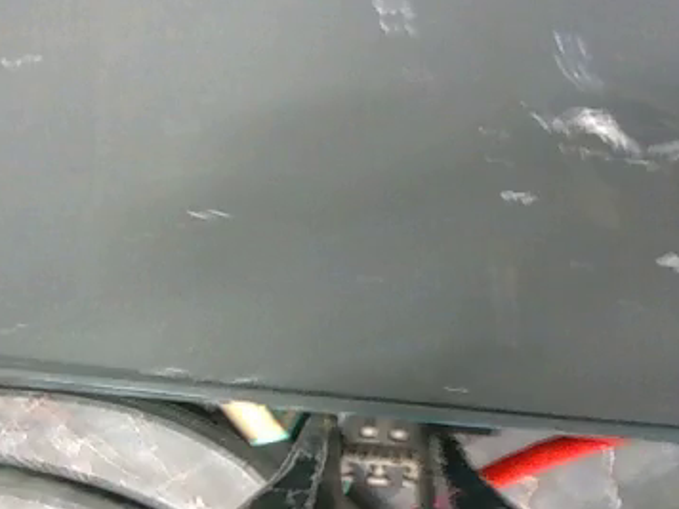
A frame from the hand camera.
| viewer distance to point (363, 82) (centimetres) | 9 |
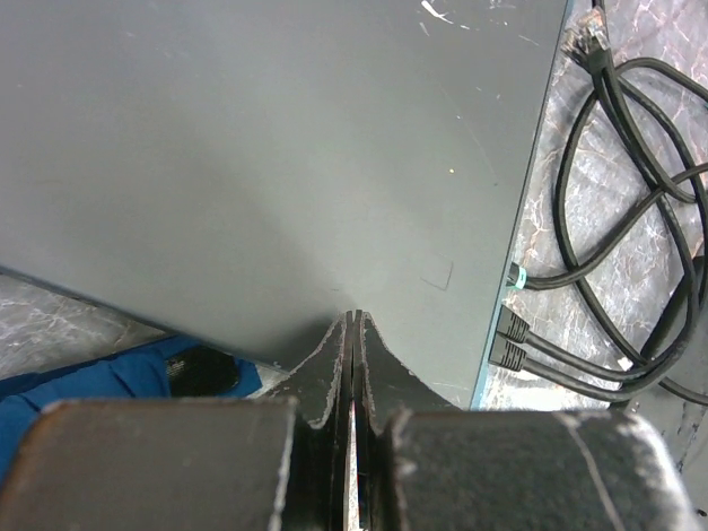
| viewer distance to point (391, 325) (centimetres) | 16 |
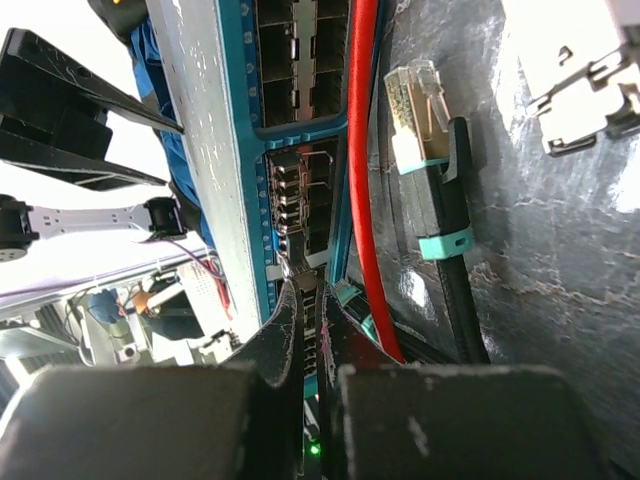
| viewer distance to point (451, 83) (centimetres) | 9 |
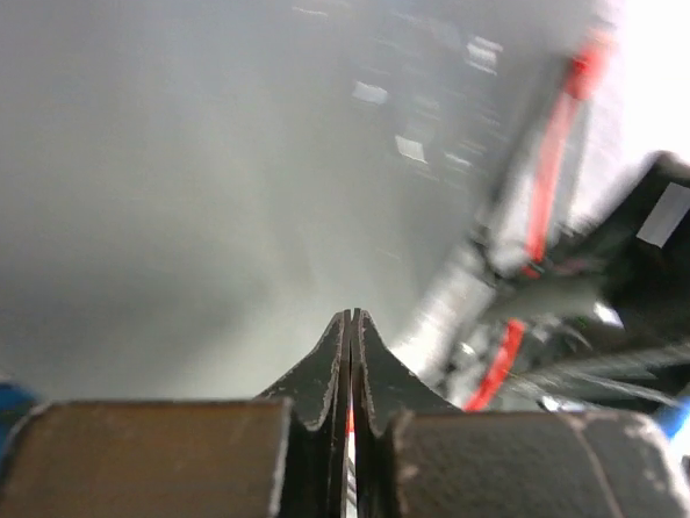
| viewer distance to point (322, 382) (centimetres) | 9 |
